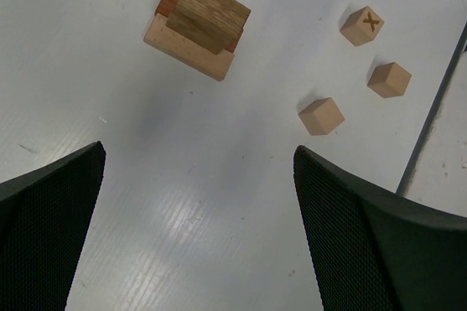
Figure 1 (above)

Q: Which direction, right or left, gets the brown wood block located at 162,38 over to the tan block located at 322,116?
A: Right
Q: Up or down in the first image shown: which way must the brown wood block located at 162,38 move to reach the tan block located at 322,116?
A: Down
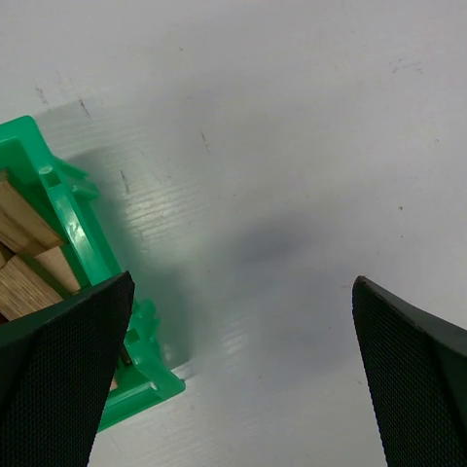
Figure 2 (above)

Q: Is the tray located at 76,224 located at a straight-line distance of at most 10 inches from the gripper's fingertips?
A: Yes
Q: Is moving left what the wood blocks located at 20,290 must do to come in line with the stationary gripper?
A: No
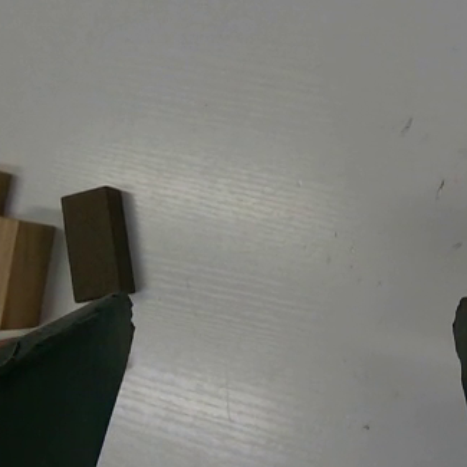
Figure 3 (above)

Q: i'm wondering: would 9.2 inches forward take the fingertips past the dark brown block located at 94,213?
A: Yes
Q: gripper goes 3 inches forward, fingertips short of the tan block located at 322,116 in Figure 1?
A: Yes
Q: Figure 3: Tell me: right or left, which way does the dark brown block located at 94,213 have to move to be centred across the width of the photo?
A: Right
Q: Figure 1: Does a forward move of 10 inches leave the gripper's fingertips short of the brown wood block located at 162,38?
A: No
